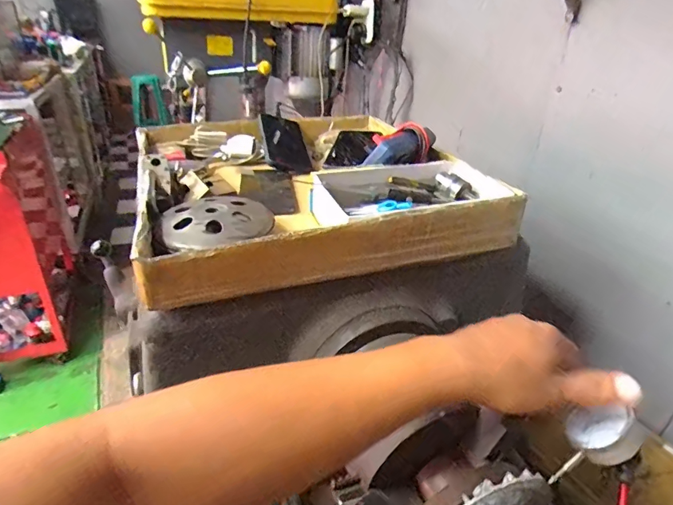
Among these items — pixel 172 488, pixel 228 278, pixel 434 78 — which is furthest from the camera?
pixel 434 78

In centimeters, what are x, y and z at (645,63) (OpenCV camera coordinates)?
(45.3, -27.6, 64.6)

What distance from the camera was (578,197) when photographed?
2.458ft

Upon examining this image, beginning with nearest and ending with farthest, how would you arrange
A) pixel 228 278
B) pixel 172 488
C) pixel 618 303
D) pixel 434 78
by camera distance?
pixel 172 488, pixel 228 278, pixel 618 303, pixel 434 78

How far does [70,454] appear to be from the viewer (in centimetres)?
23.5

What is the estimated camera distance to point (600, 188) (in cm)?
72.2

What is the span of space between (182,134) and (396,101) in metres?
0.617

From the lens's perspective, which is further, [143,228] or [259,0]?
[259,0]

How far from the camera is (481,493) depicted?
0.334 meters

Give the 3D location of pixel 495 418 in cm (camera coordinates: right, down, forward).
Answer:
(13.7, 14.3, 38.1)

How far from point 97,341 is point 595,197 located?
194.2cm

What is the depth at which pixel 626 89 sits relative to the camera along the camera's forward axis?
673mm

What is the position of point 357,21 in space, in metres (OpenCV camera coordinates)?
(0.060, -0.647, 1.237)

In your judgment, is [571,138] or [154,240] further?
[571,138]

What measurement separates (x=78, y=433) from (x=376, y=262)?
0.313 m

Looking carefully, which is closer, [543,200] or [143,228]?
[143,228]

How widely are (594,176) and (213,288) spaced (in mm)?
639

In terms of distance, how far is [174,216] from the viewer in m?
0.492

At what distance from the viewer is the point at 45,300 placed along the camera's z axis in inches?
79.56

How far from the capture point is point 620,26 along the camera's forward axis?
0.664m

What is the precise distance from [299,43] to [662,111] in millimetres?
888

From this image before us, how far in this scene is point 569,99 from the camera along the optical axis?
0.752 metres

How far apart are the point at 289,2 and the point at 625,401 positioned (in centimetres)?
116.7
